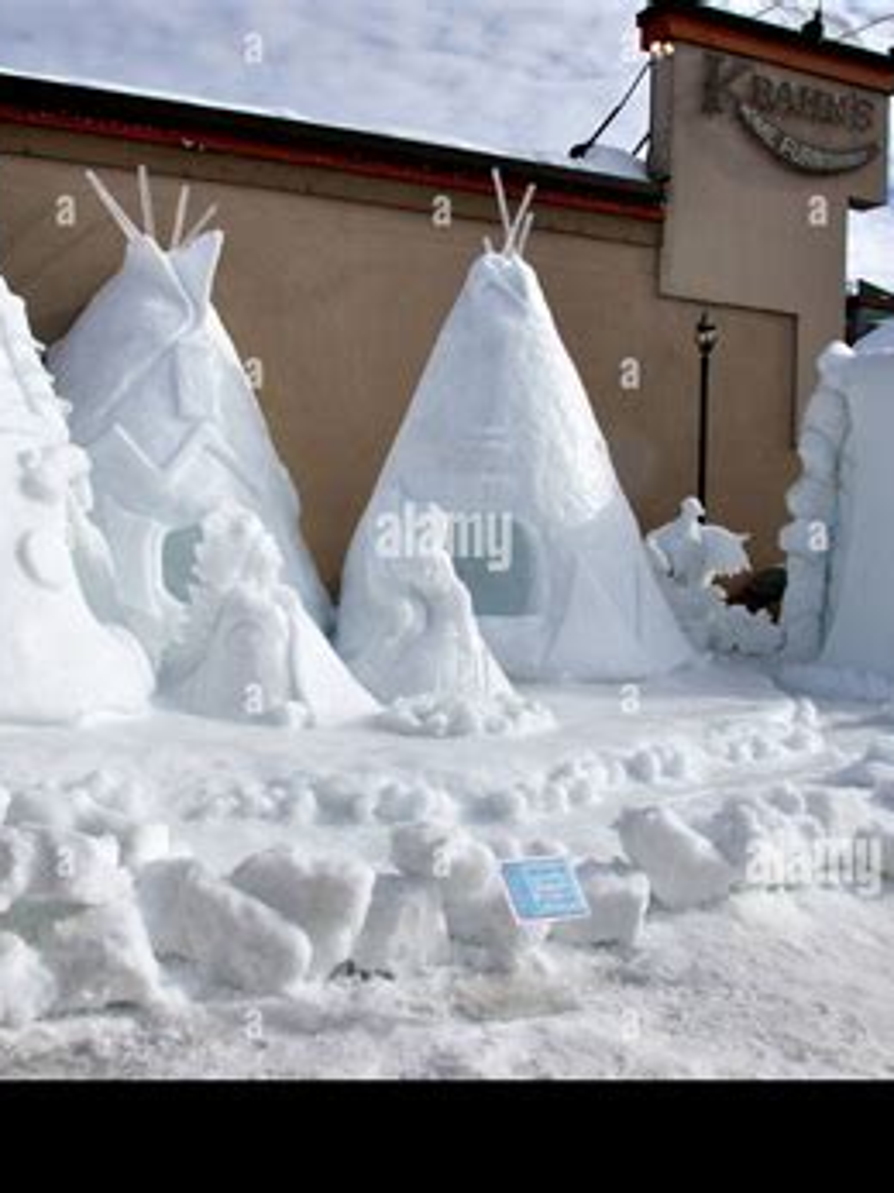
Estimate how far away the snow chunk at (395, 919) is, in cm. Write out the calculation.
Endpoints: (400, 875), (400, 977)
Physical size ≈ 27.9 cm
Size in the image = 977 − 875 = 102 px
Focal length ≈ 1260 px
Distance = focal length × physical size / size in the image = 1260 × 27.9 / 102 = 344.6 cm
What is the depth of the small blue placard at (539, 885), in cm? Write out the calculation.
Endpoints: (504, 891), (584, 891)
Physical size ≈ 22.4 cm
Size in the image = 584 − 504 = 80 px
Distance = focal length × physical size / size in the image = 1260 × 22.4 / 80 = 352.8 cm
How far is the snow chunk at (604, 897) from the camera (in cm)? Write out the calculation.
Endpoints: (550, 929), (643, 928)
Physical size ≈ 27.1 cm
Size in the image = √((643 − 550)² + (929 − 928)²) = 93 px
Distance = focal length × physical size / size in the image = 1260 × 27.1 / 93 = 367.2 cm
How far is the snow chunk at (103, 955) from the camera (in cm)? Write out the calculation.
Endpoints: (43, 954), (154, 954)
Physical size ≈ 27.7 cm
Size in the image = 154 − 43 = 111 px
Distance = focal length × physical size / size in the image = 1260 × 27.7 / 111 = 314.4 cm
